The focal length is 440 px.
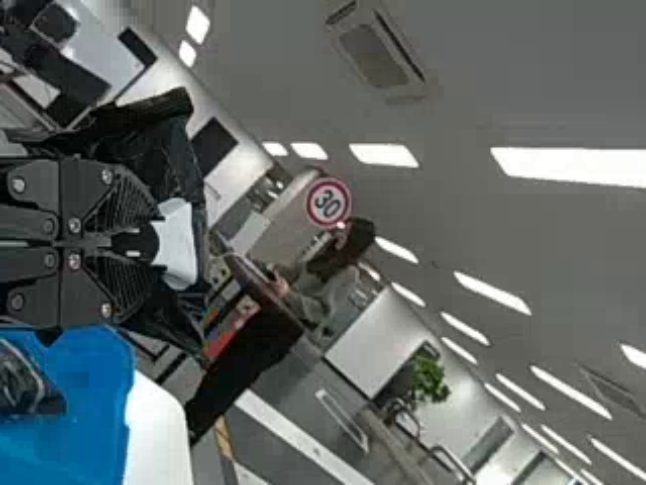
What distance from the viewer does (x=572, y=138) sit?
2544 mm

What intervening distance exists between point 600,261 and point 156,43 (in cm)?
729.1

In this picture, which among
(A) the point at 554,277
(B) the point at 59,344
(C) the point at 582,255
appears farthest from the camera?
(A) the point at 554,277

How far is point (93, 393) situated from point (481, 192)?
3748 mm

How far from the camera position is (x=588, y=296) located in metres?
3.927

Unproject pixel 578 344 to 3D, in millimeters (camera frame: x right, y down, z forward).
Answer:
(2833, 1137, 5029)

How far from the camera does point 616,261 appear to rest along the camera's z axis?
322.5cm

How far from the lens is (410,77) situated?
10.422ft

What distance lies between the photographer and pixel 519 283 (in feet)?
15.910

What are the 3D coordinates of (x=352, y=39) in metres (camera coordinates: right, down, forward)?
(0.217, -1.541, 3.325)

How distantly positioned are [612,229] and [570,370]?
3666 millimetres

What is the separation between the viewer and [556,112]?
8.103ft

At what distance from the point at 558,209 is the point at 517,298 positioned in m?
2.227

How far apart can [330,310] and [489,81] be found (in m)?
1.671

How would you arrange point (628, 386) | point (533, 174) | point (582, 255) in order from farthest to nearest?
point (628, 386) > point (582, 255) > point (533, 174)

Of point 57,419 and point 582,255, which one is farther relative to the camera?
point 582,255

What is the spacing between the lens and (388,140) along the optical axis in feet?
14.485

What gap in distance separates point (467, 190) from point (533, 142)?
1234 mm

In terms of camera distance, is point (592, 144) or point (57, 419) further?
point (592, 144)

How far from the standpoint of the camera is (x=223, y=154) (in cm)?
785.5

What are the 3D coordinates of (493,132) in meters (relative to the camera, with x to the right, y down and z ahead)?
(1.157, -0.752, 3.050)

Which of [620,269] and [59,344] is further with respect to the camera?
[620,269]

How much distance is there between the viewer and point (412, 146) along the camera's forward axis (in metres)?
4.120
